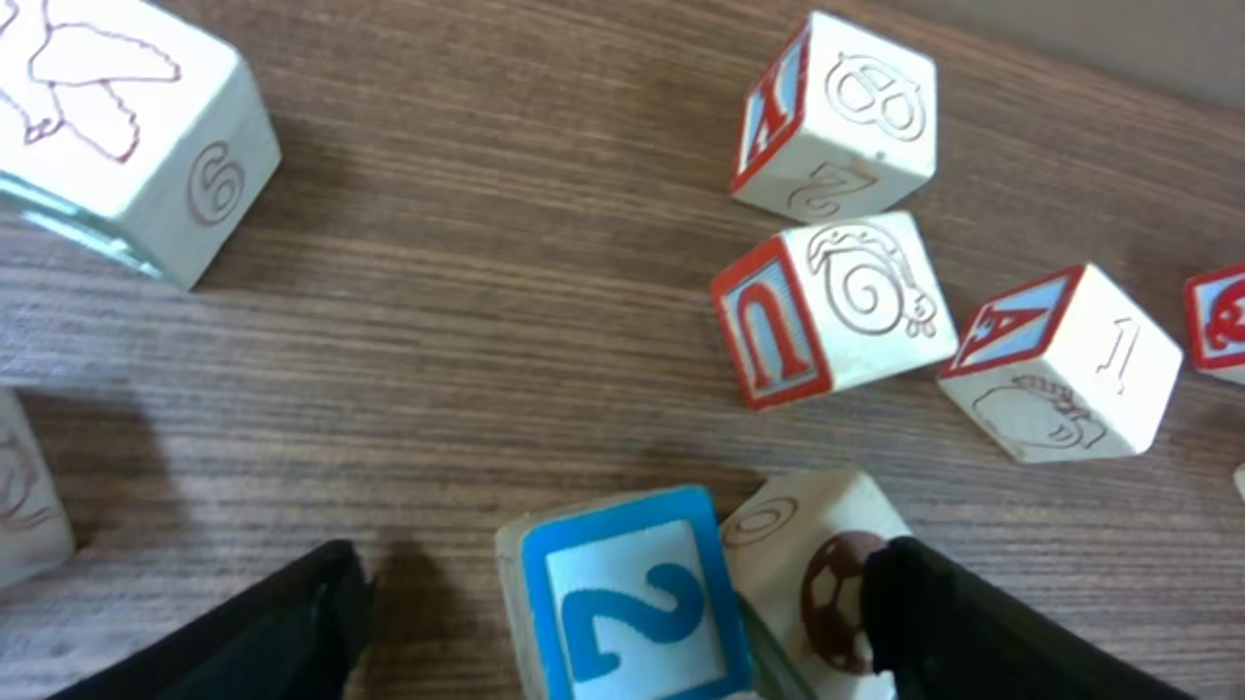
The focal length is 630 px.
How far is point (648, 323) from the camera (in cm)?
13.8
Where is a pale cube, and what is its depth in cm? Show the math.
Position in the image: (1061, 370)
Edges: (992, 301), (1145, 450)
Apparent size = sqrt((1145 - 992)^2 + (450 - 301)^2) = 214 px
True size ≈ 4.6 cm
Distance from the camera = focal length * true size / apparent size = 630 * 4.6 / 214 = 13.5 cm
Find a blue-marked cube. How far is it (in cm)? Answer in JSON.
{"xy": [615, 576], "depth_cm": 8.9}
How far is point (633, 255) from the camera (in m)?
0.141
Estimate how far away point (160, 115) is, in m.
0.090
